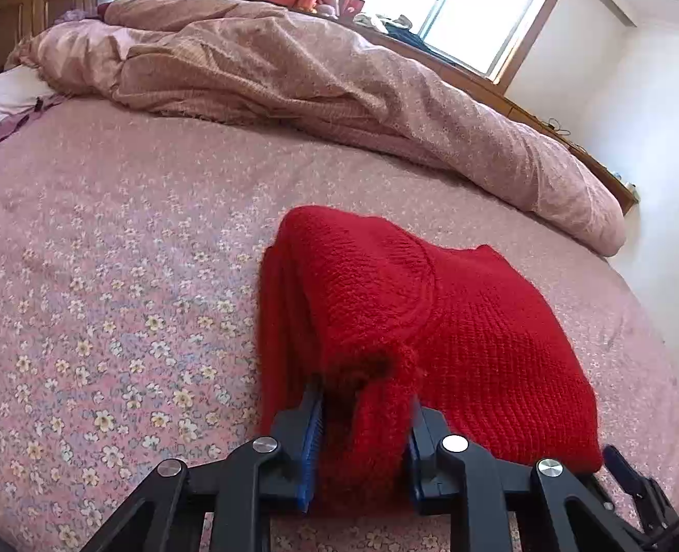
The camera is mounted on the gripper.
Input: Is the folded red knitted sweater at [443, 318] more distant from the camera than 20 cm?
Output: No.
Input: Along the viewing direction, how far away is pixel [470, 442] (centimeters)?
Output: Roughly 7.0 cm from the viewpoint.
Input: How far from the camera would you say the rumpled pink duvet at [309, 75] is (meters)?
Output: About 0.414 m from the camera.
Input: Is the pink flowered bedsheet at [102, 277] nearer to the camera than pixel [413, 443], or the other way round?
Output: Pixel [413, 443] is the nearer one.
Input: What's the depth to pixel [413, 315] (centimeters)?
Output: 13.4 cm, roughly.
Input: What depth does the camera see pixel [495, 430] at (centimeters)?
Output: 11.1 cm or so.
